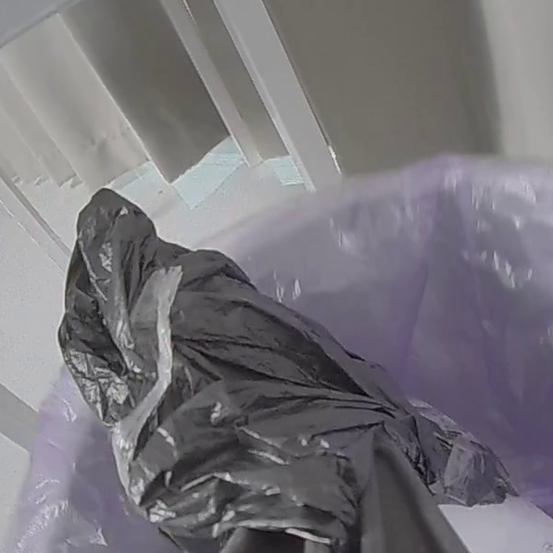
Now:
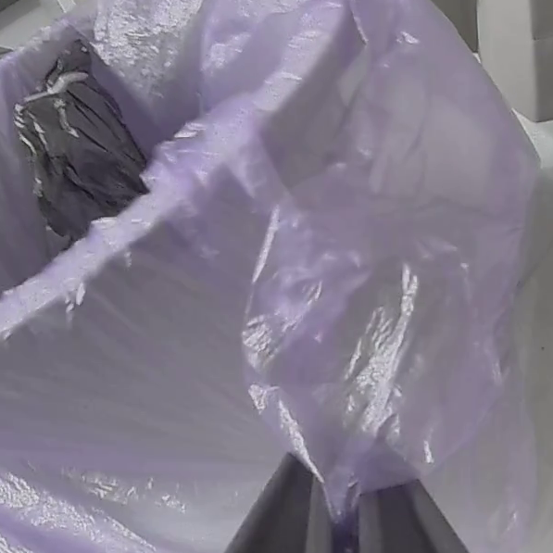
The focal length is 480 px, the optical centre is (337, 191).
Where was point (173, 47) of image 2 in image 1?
[369, 290]
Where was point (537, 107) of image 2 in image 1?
out of view
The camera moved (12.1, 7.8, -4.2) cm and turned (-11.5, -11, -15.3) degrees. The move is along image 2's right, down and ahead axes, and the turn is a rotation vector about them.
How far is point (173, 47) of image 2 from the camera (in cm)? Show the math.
Same point in image 1: (369, 290)
Lens distortion: too large to triangulate
Estimated depth ≈ 22.2 cm
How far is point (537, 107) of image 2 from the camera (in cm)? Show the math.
Same point in image 1: out of view, so can't triangulate
Estimated depth ≈ 37.9 cm
